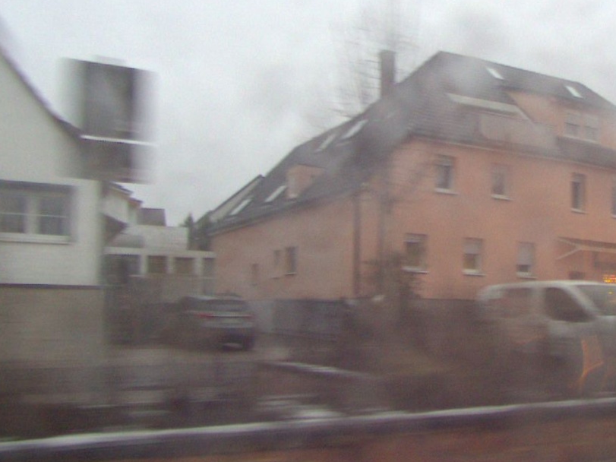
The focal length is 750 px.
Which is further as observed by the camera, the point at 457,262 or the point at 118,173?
the point at 457,262

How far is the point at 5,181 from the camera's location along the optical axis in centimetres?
1825

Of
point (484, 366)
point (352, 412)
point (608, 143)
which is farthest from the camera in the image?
point (608, 143)

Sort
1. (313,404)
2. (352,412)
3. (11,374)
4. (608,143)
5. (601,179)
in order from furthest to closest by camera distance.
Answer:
(608,143), (601,179), (313,404), (352,412), (11,374)

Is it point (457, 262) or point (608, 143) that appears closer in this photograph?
point (457, 262)

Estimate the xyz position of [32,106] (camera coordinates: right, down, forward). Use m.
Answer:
(-6.18, -2.69, 18.52)

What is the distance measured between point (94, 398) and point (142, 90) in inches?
110

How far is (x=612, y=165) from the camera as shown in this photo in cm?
2866

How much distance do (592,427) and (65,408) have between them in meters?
4.07

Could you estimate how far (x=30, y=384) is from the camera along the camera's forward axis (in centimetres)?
502

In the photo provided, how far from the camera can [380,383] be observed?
20.6 feet

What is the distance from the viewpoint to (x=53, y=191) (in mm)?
18692

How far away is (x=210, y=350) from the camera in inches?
226

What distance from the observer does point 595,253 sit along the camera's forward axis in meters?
27.8

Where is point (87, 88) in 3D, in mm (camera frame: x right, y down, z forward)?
(-1801, -1128, 6709)

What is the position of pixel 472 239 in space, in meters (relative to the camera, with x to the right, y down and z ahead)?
(5.79, 0.27, 25.78)

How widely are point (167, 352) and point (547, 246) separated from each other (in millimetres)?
23597

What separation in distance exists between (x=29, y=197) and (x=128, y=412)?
14.4 meters

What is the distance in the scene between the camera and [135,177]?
6.77 metres

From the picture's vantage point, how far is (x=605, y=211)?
1117 inches

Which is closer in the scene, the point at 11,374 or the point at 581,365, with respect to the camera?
the point at 11,374

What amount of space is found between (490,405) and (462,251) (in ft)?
66.9

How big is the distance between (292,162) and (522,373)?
23.2 m
